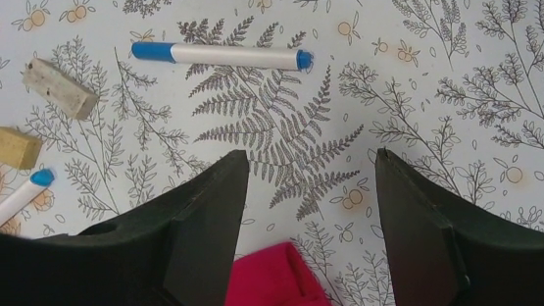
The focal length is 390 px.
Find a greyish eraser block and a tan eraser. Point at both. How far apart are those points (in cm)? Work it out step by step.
Greyish eraser block: at (61, 87), depth ≈ 26.4 cm
Tan eraser: at (15, 147), depth ≈ 26.5 cm
Offset across the image ≈ 5.3 cm
Depth offset = 26.5 − 26.4 = 0.1 cm
Distance = √(offset across the image² + depth offset²) = √(5.3² + 0.1²) = 5.3 cm
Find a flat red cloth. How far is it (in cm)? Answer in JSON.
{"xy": [279, 301], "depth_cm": 22.6}
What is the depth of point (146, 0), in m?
0.273
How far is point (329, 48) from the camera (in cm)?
24.8
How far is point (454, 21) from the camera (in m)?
0.237
